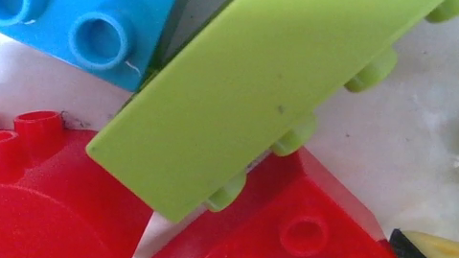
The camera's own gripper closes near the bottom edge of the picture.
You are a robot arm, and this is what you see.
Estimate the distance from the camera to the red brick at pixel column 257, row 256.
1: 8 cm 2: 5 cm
1
